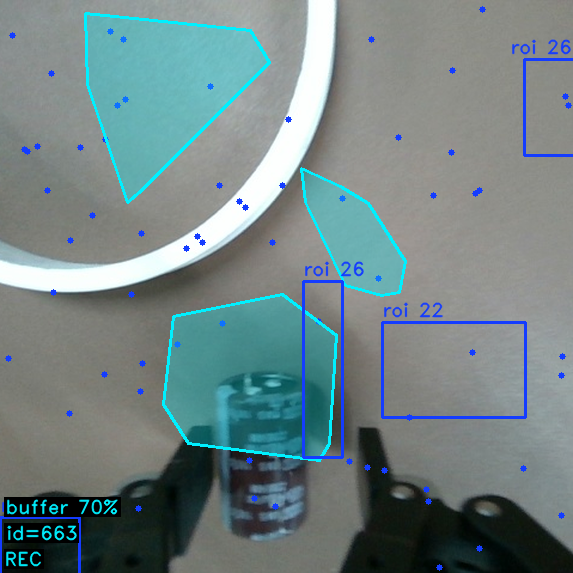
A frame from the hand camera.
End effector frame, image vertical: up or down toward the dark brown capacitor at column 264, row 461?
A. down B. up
B

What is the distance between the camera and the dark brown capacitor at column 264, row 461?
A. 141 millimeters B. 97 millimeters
A

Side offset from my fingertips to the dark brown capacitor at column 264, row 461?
Left: 4 millimeters

